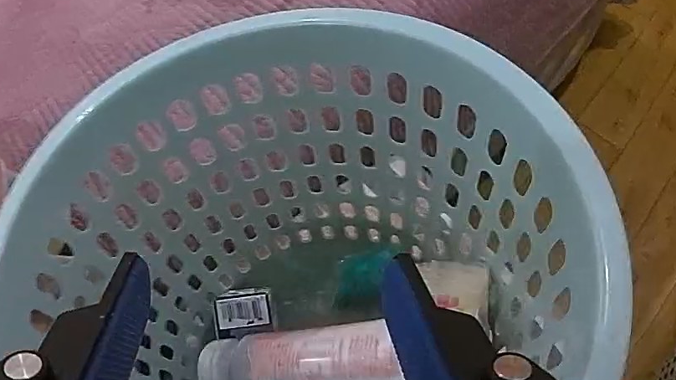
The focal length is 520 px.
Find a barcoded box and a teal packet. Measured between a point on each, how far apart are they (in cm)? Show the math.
Barcoded box: pixel (243, 313), depth ~ 32.7 cm
Teal packet: pixel (360, 275), depth ~ 35.2 cm
Gap in the image plane ~ 8.3 cm
Depth gap = 35.2 - 32.7 = 2.5 cm
Straight-line distance = sqrt(gap in the image plane**2 + depth gap**2) = sqrt(8.3**2 + 2.5**2) = 8.7 cm
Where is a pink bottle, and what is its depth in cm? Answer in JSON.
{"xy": [314, 357], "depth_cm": 25.5}
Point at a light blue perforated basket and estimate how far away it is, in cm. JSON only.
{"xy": [71, 177], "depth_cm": 24.9}
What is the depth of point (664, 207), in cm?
75.7
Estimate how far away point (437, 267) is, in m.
0.28
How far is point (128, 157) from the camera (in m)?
0.27
